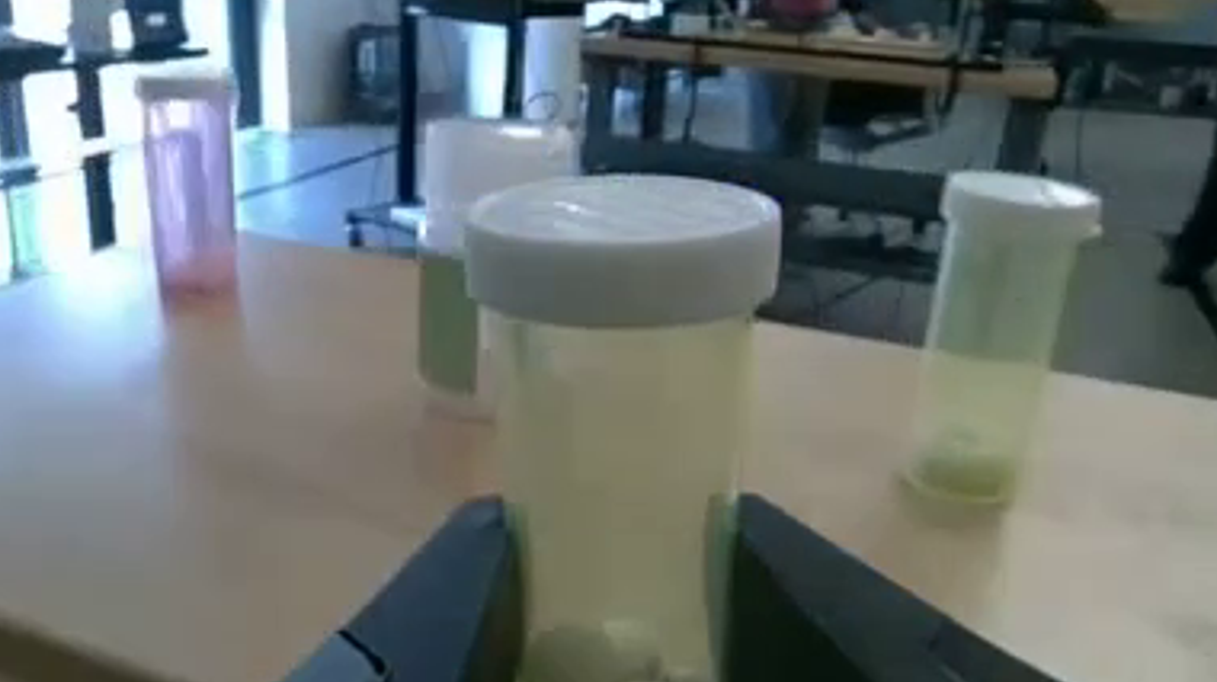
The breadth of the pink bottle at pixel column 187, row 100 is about 0.9in.
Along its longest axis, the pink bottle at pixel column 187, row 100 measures 2.3in.
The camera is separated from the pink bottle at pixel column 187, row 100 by 10.9in.
